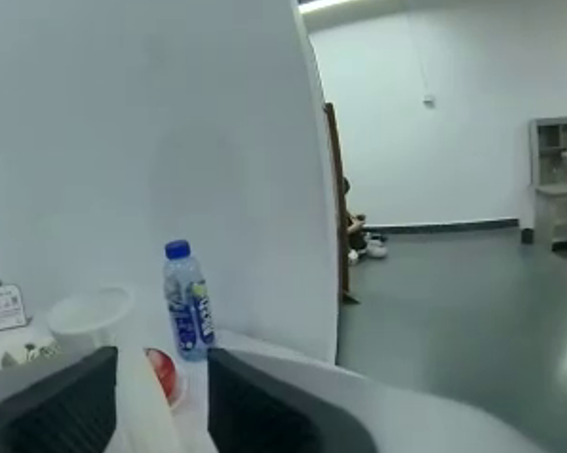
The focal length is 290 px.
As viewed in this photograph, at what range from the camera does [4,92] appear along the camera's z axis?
1.712 ft

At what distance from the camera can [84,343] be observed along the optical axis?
0.158 meters

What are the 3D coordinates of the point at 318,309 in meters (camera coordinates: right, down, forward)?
(0.064, 0.140, 0.512)

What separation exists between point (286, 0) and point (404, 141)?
2851mm

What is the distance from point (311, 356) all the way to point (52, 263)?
743 mm

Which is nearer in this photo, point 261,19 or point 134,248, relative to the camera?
point 261,19

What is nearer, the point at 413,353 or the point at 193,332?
the point at 193,332

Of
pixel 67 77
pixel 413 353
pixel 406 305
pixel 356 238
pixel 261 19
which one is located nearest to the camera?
pixel 261 19

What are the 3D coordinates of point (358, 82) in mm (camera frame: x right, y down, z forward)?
(825, -1397, 2850)

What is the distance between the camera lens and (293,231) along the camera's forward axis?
484mm

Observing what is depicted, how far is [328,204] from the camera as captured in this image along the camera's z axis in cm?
46.2

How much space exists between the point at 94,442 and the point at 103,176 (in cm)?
59.9

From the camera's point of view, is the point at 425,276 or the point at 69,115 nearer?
the point at 69,115

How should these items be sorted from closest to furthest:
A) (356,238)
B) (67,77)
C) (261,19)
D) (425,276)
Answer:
(261,19) → (67,77) → (425,276) → (356,238)

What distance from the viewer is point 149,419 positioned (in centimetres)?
20.6

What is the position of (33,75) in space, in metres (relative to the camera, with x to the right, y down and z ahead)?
(-0.616, -0.411, 0.488)

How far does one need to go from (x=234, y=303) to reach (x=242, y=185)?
228mm

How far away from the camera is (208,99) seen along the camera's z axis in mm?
445

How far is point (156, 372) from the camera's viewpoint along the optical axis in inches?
13.48

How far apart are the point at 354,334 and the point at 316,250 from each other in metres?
1.481

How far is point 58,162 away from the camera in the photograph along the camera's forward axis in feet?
1.797

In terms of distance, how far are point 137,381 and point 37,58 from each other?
0.804 meters

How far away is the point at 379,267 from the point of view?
8.574 feet
